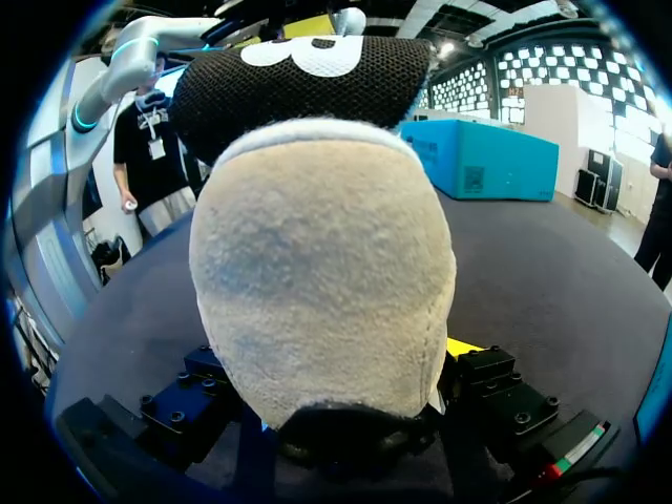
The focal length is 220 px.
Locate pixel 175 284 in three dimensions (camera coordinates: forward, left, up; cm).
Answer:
(20.1, 20.8, -3.1)

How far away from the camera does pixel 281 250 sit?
0.138ft

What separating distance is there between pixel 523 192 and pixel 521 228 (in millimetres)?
171

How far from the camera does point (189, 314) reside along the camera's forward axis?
15.9cm

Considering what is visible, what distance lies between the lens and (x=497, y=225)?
0.258 metres

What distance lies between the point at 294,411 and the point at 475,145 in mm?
400

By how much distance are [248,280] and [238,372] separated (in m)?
0.028

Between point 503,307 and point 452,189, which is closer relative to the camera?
point 503,307

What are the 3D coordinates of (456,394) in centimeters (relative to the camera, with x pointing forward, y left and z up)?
(6.6, -4.0, -5.2)

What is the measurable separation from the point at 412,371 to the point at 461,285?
0.462ft

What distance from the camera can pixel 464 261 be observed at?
0.195m

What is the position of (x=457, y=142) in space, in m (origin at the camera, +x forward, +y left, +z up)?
(0.295, -0.174, 0.190)

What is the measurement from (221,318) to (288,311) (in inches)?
0.78

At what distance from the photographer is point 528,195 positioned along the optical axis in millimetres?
340

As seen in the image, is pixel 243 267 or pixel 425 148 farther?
pixel 425 148

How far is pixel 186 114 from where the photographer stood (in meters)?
0.037

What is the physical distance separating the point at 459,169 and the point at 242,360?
0.384 m

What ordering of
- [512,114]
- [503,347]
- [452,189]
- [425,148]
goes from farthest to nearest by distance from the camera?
[512,114] > [425,148] > [452,189] > [503,347]

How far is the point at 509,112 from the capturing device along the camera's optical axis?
9.954 ft

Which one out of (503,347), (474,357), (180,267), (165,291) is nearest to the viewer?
(474,357)

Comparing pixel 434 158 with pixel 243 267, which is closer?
pixel 243 267

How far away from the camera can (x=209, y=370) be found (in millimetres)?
60

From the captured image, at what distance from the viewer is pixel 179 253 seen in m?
0.269
